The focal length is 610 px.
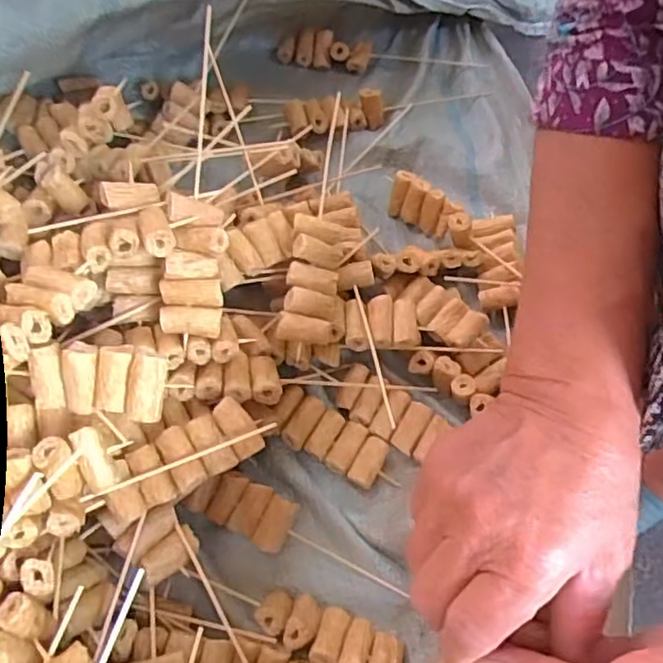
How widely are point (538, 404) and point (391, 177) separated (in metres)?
0.369

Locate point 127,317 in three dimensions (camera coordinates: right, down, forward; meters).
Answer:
(-0.140, -0.010, 0.422)

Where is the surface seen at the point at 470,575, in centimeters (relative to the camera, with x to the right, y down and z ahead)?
(5.6, 9.9, 24.9)

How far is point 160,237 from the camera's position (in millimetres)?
387

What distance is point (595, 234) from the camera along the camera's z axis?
0.902 feet

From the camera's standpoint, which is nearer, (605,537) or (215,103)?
(605,537)

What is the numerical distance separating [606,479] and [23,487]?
28.9 cm

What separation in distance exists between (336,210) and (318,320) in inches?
4.93

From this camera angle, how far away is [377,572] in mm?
427

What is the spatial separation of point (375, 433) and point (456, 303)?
126 millimetres

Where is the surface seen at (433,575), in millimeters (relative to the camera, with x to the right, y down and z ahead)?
(43, 104, 262)

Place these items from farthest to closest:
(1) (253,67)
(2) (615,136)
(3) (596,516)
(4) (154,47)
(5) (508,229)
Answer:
(1) (253,67), (4) (154,47), (5) (508,229), (2) (615,136), (3) (596,516)

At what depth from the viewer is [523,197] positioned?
0.591 m

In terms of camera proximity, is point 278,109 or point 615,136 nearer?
point 615,136

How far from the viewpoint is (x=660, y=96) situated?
0.867ft

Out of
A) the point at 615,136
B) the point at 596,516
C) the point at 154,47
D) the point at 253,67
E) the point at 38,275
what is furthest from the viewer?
the point at 253,67

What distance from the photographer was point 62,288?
34.9cm

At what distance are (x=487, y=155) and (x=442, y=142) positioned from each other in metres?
0.046

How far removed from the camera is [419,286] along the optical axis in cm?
51.4

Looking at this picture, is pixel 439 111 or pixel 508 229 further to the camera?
pixel 439 111

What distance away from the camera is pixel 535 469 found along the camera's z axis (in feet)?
0.827

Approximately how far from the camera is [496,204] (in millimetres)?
590

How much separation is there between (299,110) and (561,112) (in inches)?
14.87
